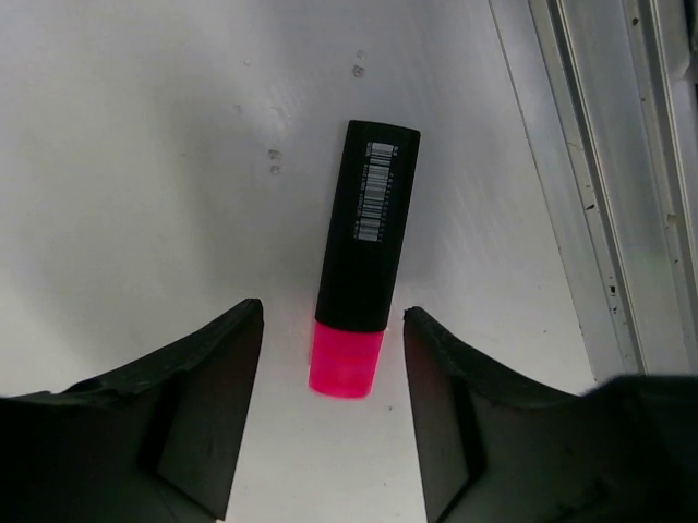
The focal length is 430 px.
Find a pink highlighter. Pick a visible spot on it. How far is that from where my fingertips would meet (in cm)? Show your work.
Where the fingertips would meet: at (331, 313), depth ≈ 14.9 cm
Pink highlighter: at (378, 158), depth ≈ 13.8 cm
Forward = object depth - fingertip depth = 13.8 - 14.9 = -1.1 cm
Right of the fingertips ≈ 1.6 cm
Down from the fingertips ≈ -5.1 cm
Straight-line distance = √(forward² + right² + down²) = √((-1.1)² + 1.6² + (-5.1)²) = 5.5 cm
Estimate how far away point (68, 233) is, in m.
0.156
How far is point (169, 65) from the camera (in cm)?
13.5
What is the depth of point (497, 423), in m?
0.057
